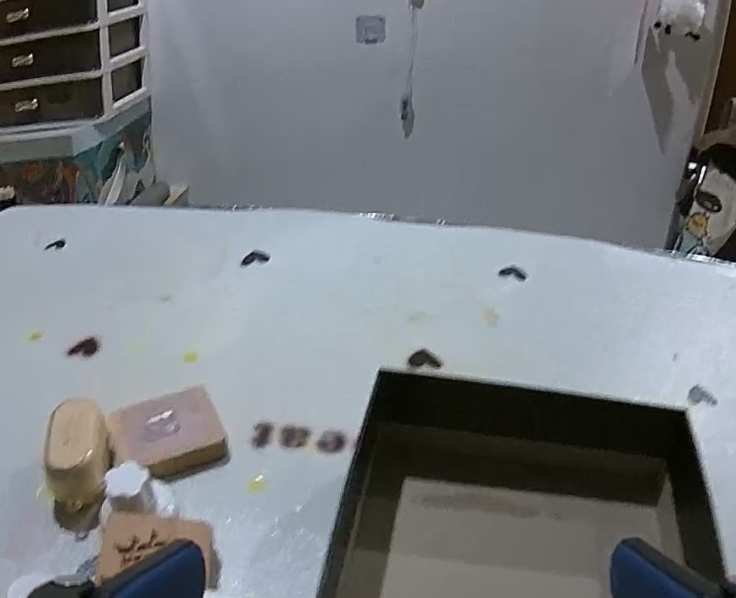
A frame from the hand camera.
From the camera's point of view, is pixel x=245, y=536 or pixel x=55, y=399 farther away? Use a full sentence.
Comparing pixel x=245, y=536 and pixel x=55, y=399, the more distant object is pixel x=55, y=399.

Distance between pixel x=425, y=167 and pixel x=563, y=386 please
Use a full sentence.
Pixel x=563, y=386 lies at a distance from pixel x=425, y=167 of about 0.867 meters.

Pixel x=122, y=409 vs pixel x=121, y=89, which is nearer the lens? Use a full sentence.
From the camera's viewpoint, the closer of pixel x=122, y=409 and pixel x=121, y=89 is pixel x=122, y=409.

